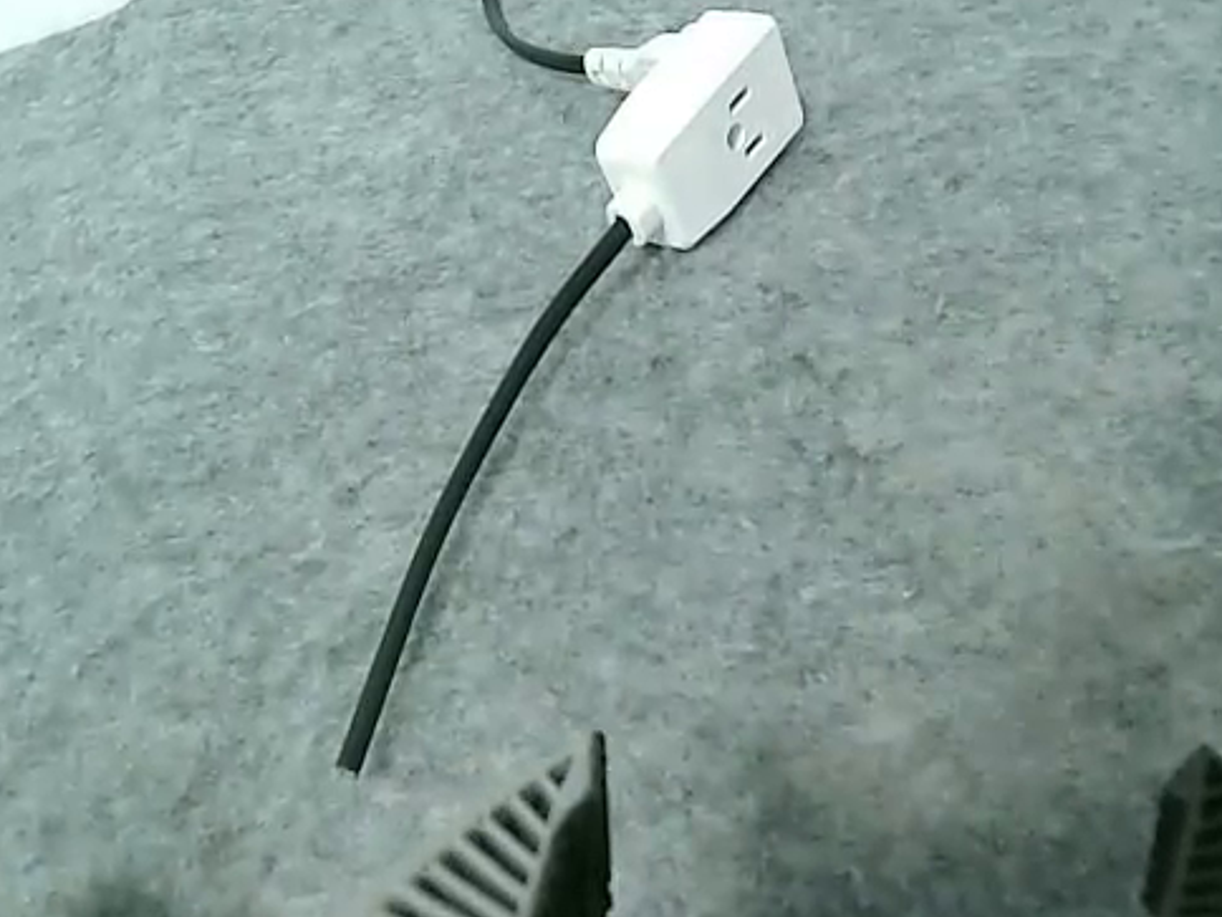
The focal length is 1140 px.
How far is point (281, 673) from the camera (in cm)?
22.3
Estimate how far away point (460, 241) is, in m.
0.28
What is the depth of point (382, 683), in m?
0.21
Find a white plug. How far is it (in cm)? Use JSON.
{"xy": [713, 112], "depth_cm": 25.3}
